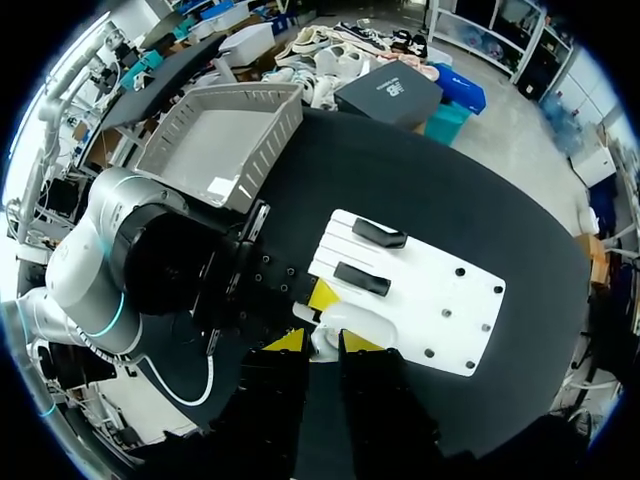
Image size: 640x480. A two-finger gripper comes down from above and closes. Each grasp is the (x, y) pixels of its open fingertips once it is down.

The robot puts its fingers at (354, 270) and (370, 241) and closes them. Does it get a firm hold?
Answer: No

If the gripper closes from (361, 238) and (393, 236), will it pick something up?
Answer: No

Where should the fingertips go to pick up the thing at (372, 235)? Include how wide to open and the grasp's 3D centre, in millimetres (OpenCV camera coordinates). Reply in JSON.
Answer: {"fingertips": [[371, 252], [382, 223]], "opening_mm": 43, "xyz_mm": [70, -18, 273]}

